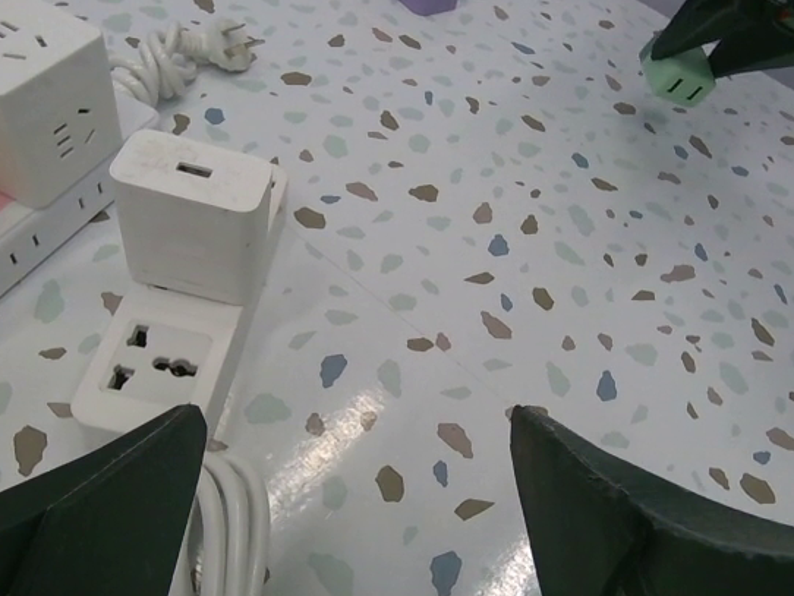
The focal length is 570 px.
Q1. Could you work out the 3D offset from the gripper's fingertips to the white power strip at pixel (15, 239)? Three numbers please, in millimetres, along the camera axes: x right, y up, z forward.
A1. (-153, 61, 97)

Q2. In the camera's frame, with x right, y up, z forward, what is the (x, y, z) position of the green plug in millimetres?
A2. (204, 170, 392)

